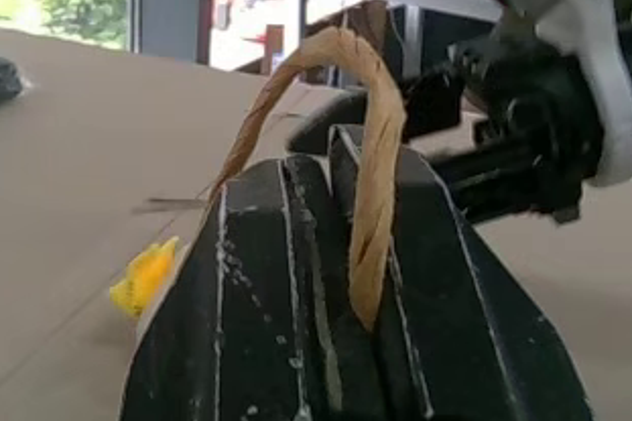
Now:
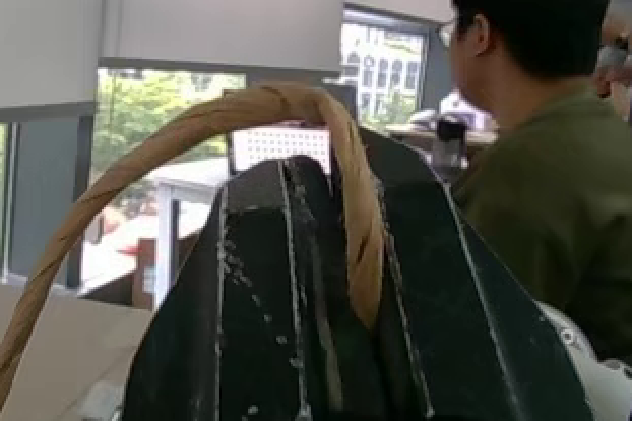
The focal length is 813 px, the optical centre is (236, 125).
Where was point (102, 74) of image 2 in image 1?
out of view
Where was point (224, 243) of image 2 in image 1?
on the gripper
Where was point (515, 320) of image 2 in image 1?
on the gripper
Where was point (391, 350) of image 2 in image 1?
on the gripper
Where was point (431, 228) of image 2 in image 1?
on the gripper
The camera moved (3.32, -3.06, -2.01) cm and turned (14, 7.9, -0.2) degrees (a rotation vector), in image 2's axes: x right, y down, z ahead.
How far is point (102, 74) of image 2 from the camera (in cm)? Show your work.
Match in image 1: out of view, so can't triangulate
Estimated depth ≈ 174.0 cm
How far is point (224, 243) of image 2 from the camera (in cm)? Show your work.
Match in image 1: it moves with the camera, so can't triangulate
Estimated depth ≈ 6.9 cm
